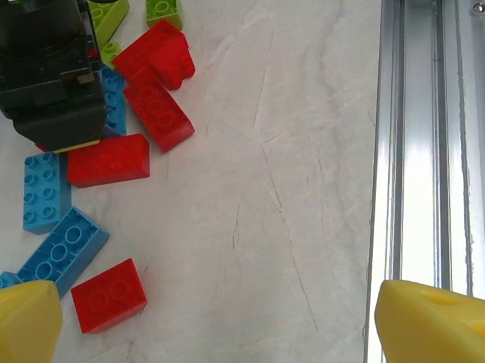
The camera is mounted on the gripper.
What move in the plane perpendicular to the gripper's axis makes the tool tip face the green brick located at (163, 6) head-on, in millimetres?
48 to the left, 35 up
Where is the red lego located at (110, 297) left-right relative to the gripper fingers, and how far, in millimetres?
71 to the left
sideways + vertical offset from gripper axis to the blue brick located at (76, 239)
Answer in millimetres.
105 to the left, 117 down
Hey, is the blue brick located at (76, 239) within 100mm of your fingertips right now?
Nope
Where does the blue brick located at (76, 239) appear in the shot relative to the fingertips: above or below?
Above
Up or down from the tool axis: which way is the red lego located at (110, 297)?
down
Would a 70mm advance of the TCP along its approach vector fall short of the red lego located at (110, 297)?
Yep
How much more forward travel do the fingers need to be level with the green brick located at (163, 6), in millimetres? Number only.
327
